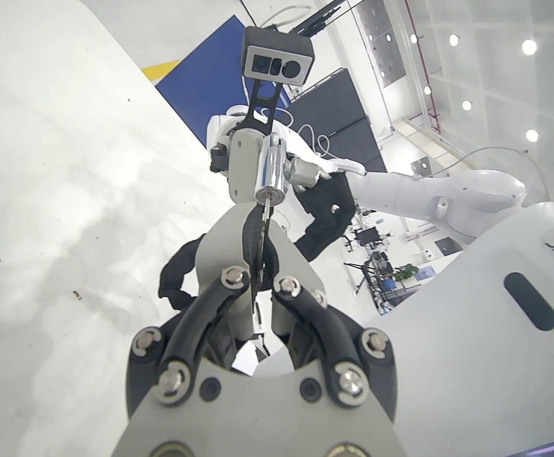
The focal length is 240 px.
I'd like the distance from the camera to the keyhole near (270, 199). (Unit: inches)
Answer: ~5.4 in
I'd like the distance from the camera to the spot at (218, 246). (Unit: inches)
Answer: ~4.2 in
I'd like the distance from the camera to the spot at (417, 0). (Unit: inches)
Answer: ~183.2 in
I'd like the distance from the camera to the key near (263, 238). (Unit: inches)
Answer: ~4.7 in
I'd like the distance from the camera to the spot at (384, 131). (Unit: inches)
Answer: ~259.0 in
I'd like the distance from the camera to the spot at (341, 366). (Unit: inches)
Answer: ~2.5 in
